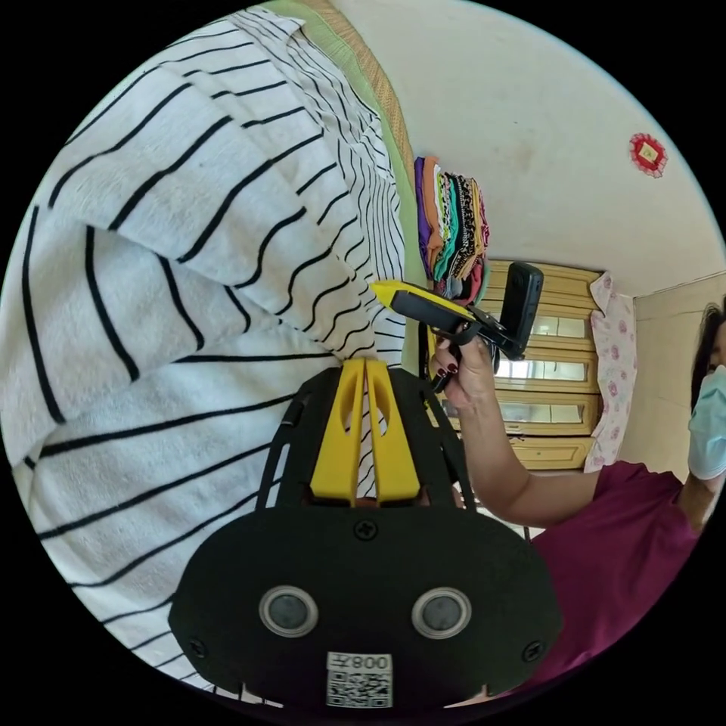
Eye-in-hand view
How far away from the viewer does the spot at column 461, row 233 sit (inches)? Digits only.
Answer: 27.3
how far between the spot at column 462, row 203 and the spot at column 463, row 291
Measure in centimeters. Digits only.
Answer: 77.6
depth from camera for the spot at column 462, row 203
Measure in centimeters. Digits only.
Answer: 67.6
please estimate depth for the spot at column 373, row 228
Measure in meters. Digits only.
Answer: 0.247
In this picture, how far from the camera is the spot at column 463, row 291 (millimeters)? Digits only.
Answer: 1380
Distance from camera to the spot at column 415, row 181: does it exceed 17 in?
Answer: Yes
